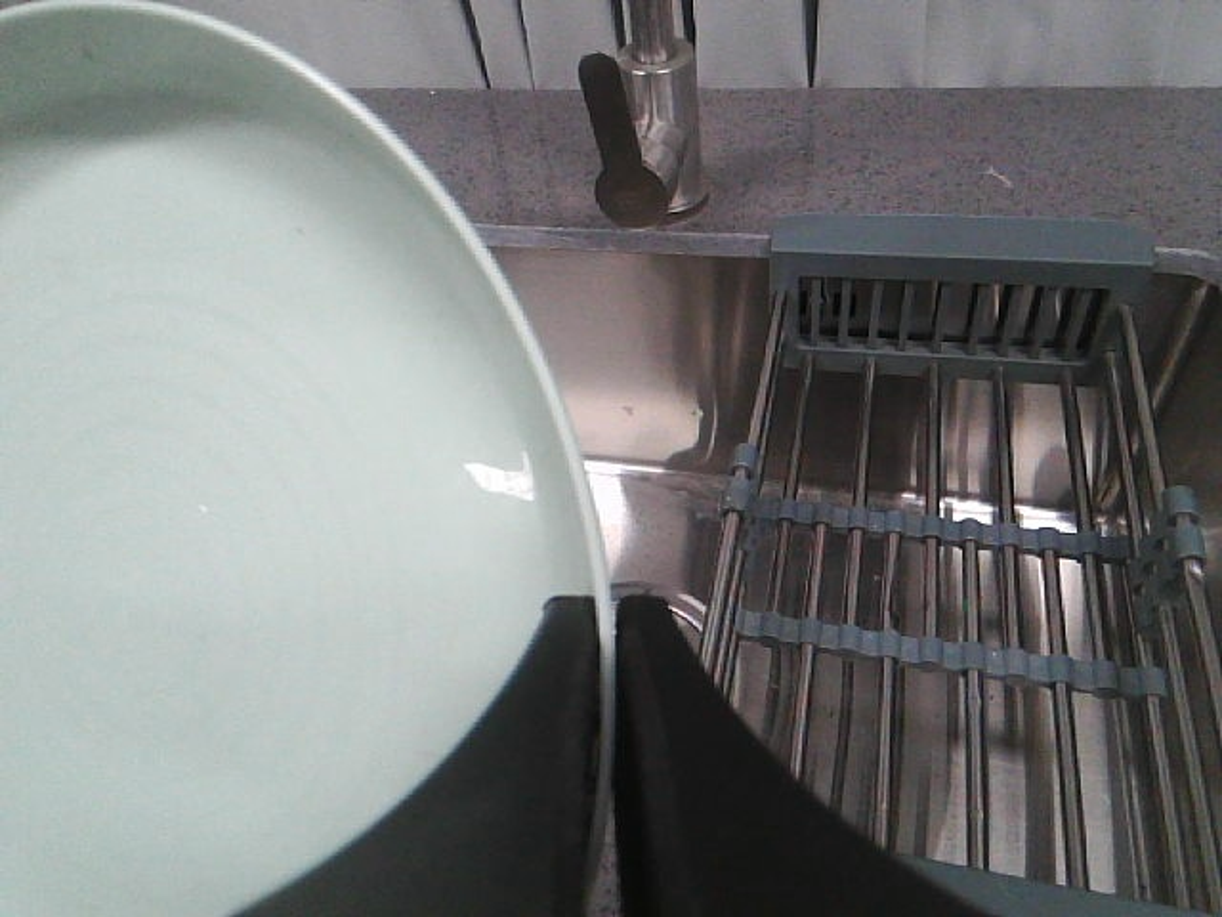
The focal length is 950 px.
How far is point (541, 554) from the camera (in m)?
0.151
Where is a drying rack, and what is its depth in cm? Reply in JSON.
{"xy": [969, 640], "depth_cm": 44.6}
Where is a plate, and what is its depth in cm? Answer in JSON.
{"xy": [294, 501], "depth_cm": 16.2}
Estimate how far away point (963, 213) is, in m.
0.539
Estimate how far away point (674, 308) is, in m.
0.597
